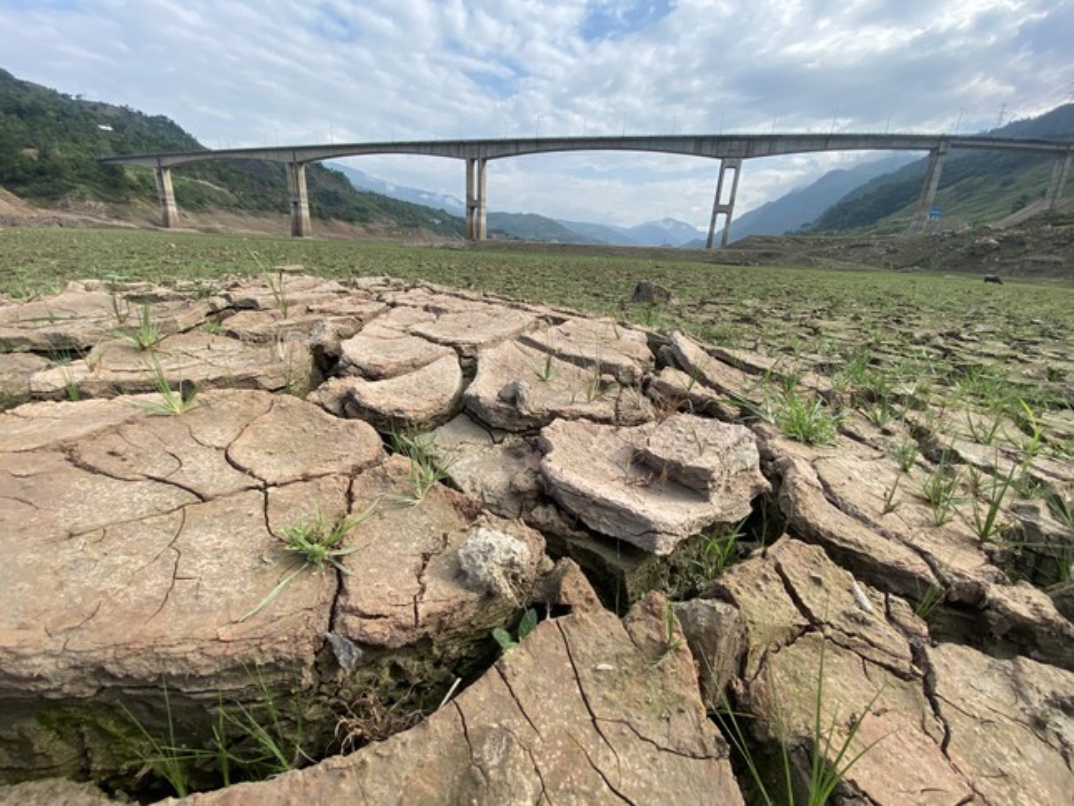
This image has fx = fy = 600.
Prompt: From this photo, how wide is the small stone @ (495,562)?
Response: roughly 5.9 cm

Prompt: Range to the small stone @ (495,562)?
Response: roughly 57.5 cm

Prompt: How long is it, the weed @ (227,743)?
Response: roughly 13.8 cm

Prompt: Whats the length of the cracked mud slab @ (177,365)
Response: roughly 45.2 cm

